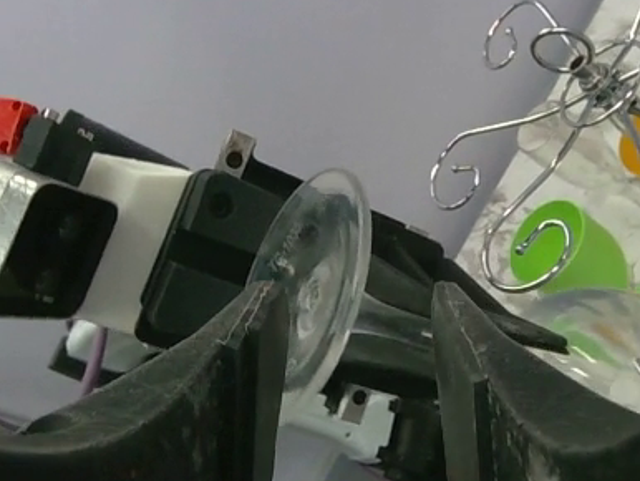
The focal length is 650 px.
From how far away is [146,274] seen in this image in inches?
8.73

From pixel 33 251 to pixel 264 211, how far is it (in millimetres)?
69

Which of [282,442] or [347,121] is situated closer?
[347,121]

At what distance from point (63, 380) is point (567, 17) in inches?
34.02

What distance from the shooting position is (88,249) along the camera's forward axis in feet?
0.715

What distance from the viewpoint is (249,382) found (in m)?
0.105

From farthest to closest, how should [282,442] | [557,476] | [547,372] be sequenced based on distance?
[282,442] → [547,372] → [557,476]

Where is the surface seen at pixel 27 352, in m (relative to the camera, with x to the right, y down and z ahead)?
(-0.338, 0.129, 0.795)

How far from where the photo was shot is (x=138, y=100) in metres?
0.803

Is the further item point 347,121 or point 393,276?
point 347,121

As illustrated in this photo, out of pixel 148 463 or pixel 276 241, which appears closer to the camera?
pixel 148 463

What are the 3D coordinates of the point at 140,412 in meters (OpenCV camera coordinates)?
(-0.020, 0.019, 0.076)

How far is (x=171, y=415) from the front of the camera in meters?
0.075

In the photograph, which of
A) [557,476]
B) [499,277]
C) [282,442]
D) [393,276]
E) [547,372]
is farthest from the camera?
[282,442]

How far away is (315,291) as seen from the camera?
0.649 feet

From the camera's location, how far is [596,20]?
0.897 m

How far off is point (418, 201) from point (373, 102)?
16.1 cm

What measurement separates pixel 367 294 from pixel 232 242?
4.7 centimetres

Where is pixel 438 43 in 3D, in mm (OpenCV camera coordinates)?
(169, -279, 899)

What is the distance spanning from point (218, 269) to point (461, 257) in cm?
75.7

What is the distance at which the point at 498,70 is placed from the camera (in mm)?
936

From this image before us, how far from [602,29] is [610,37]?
3.4 cm

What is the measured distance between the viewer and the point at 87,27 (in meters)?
0.768
